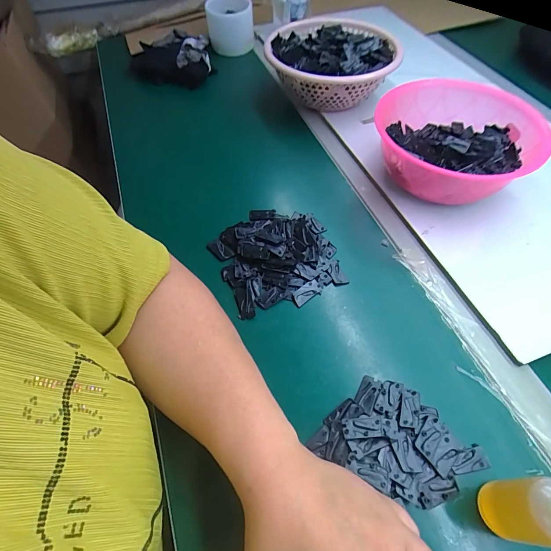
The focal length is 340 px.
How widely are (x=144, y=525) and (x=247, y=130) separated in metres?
0.599

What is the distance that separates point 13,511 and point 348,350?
265 mm

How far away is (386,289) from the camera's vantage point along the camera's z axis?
1.214 ft

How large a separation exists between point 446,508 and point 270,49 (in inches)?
22.55

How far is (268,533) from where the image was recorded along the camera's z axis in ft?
0.679

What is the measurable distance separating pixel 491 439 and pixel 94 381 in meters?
0.312

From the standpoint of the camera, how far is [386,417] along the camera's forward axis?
292 mm

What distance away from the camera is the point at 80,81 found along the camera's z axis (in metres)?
0.938

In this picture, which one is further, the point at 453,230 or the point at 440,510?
the point at 453,230

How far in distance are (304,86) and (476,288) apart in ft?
1.152

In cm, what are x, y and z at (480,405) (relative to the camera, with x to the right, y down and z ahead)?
(18.4, 11.7, 30.2)

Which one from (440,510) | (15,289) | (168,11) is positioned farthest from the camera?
(168,11)

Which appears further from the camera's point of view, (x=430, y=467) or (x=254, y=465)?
(x=430, y=467)

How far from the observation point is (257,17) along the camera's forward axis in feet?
2.280

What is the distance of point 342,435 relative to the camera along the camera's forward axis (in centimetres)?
28.5

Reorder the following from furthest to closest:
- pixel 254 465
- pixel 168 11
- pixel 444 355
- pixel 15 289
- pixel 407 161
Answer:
pixel 168 11, pixel 407 161, pixel 444 355, pixel 254 465, pixel 15 289

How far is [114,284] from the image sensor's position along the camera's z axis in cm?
24.2

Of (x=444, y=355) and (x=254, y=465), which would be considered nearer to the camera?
(x=254, y=465)

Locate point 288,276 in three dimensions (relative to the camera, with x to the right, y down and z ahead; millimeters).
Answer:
(15, 1, 370)

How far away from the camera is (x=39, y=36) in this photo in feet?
2.280

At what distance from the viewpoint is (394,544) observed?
203mm

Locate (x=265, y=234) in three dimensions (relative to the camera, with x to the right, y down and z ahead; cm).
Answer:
(-1.2, -4.8, 39.4)

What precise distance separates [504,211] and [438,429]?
0.260 meters
